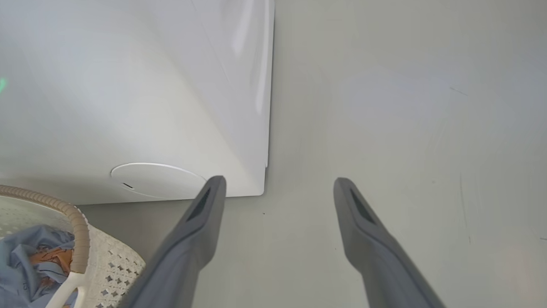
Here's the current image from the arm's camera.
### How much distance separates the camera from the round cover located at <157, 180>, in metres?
That's 0.328 m.

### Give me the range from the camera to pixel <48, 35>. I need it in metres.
About 0.154 m.

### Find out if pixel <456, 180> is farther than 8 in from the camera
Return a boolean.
True

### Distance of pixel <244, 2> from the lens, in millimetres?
It's about 331 mm away.

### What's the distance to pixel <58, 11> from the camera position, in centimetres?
Somewhere near 14.1 cm.

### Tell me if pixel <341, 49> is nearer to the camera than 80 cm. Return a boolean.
True

